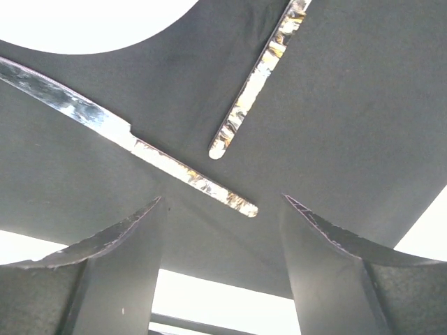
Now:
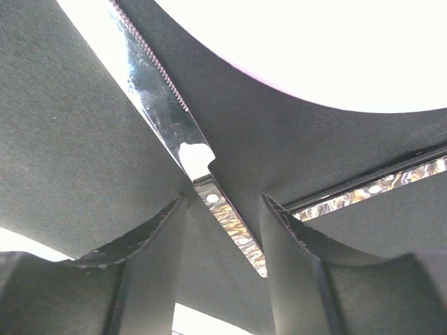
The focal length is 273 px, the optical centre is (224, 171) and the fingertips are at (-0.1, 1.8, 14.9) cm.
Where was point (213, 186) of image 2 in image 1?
[141, 145]
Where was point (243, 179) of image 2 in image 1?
[159, 127]
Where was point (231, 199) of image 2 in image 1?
[165, 150]
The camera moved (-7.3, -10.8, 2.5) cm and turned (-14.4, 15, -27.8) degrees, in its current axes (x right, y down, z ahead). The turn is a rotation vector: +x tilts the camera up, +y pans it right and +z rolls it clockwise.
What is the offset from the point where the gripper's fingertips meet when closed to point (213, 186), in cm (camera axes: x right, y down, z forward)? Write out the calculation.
In image 1: (141, 145)
Lens distortion: small
Corrected for the turn = (141, 145) rotated by (14.4, -15, 27.8) degrees = (92, 3)
Parallax in y = 3 - 186 = -183 px
Pixels from centre = 3 - 171 = -168 px
Depth = (focal length * move down - pixels from centre * move ahead) / parallax = (273 * (-10.8) - (-168) * 2.5) / (-183) = (-2948.4 - (-420)) / (-183) = -2528.4 / (-183) = 13.8 cm
Right of the camera = (x - centre x) * depth / focal length = (213 - 224) * 13.8 / 273 = -0.6 cm
Down from the camera = (y - centre y) * depth / focal length = (186 - 171) * 13.8 / 273 = 0.8 cm
Offset = (right, down, depth) - fingertips = (-0.6, 0.8, 13.8) - (-0.1, 1.8, 14.9) = (-0.5, -1.0, -1.1) cm
Between the fingers? maybe
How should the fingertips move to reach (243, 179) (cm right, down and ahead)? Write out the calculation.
In image 1: (159, 127)
Lens distortion: small
Corrected for the turn = (159, 127) rotated by (14.4, -15, 27.8) degrees = (122, -4)
Parallax in y = -4 - 179 = -183 px
Pixels from centre = -4 - 171 = -175 px
Depth = (focal length * move down - pixels from centre * move ahead) / parallax = (273 * (-10.8) - (-175) * 2.5) / (-183) = (-2948.4 - (-437.5)) / (-183) = -2510.9 / (-183) = 13.7 cm
Right of the camera = (x - centre x) * depth / focal length = (243 - 224) * 13.7 / 273 = 1.0 cm
Down from the camera = (y - centre y) * depth / focal length = (179 - 171) * 13.7 / 273 = 0.4 cm
Offset = (right, down, depth) - fingertips = (1.0, 0.4, 13.7) - (-0.1, 1.8, 14.9) = (1.1, -1.4, -1.2) cm
Between the fingers? no
